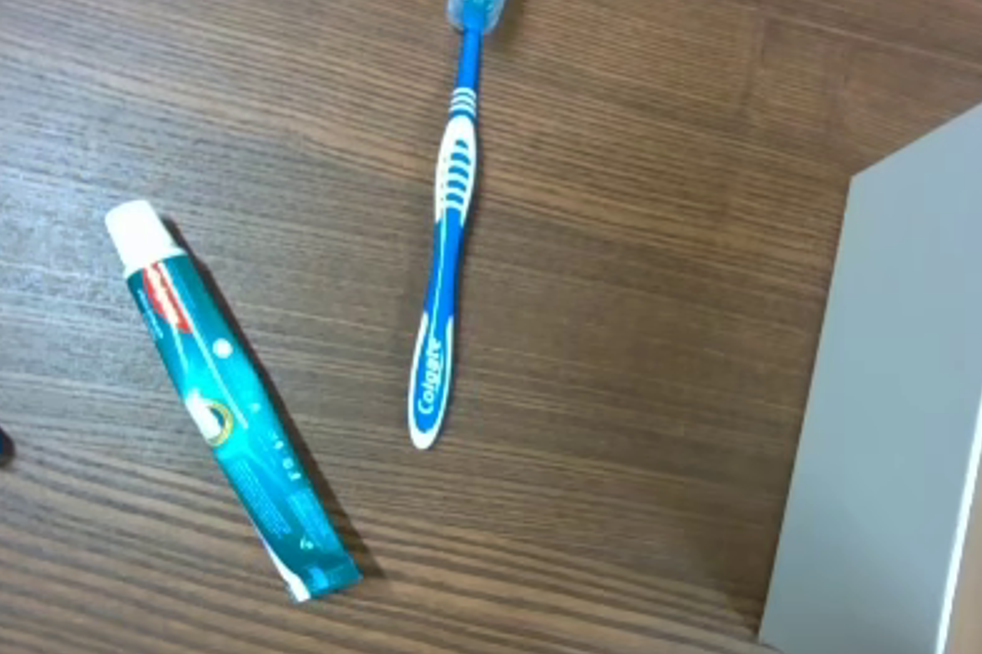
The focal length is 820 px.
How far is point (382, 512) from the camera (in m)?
0.290
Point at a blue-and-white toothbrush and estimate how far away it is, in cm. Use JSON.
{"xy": [427, 419], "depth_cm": 28.5}
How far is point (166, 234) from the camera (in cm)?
26.7
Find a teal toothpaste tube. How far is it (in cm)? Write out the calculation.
Position in the image: (214, 374)
Edges: (118, 206), (335, 590)
Size in pixels = sqrt((335 - 118)**2 + (590 - 206)**2) = 441 px
Real size ~ 14.5 cm
Depth = focal length * real size / size in pixels = 820 * 14.5 / 441 = 27.0 cm
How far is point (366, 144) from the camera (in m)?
0.291
